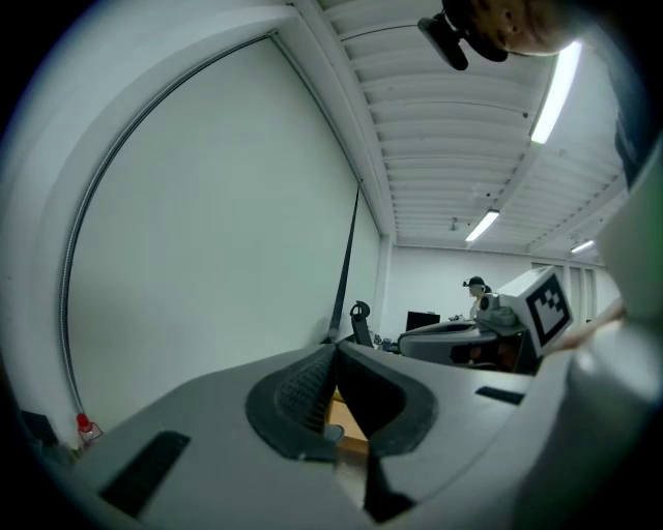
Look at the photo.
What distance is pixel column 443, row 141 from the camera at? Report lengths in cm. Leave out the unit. 126.7
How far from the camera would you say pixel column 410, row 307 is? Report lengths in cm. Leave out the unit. 358.0
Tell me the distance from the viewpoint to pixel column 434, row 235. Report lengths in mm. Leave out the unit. 3565
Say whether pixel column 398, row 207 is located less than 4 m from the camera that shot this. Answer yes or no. Yes
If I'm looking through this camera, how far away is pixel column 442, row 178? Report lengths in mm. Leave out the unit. 1806
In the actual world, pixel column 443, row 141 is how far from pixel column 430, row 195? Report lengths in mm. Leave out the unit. 1060
